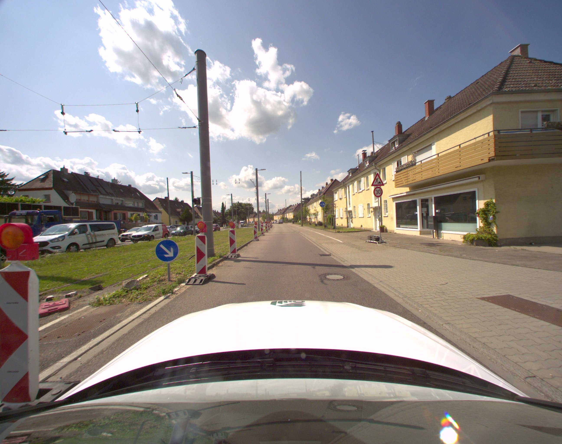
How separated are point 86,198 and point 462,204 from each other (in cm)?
4740

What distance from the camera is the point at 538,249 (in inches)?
308

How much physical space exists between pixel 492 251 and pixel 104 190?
177 feet

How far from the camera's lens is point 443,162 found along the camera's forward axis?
10.5 metres

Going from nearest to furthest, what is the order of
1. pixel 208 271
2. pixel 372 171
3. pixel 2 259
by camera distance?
1. pixel 208 271
2. pixel 2 259
3. pixel 372 171

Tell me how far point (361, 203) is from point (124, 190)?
163 ft

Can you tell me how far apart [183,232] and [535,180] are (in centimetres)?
3101

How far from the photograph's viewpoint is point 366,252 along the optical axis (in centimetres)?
888

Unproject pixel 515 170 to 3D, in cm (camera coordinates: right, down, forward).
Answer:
(1005, -215, 915)

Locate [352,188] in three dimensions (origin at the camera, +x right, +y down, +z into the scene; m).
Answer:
(8.66, -4.09, 26.87)

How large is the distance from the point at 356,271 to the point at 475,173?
28.8 ft

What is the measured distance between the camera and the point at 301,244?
13349 mm

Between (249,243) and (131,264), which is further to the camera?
(249,243)

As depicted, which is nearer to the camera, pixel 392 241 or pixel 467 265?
pixel 467 265

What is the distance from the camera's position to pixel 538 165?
9161mm

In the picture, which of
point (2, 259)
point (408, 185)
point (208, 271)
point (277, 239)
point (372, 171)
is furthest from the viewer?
point (372, 171)

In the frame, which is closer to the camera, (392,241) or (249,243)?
(392,241)

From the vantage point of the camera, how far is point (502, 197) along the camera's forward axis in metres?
9.17

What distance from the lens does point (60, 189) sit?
3133cm

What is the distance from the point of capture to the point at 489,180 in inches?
367

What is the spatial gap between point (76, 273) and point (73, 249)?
7.92m

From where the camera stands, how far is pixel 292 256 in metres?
8.96

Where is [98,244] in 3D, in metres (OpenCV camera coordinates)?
(-13.22, 1.68, 14.93)
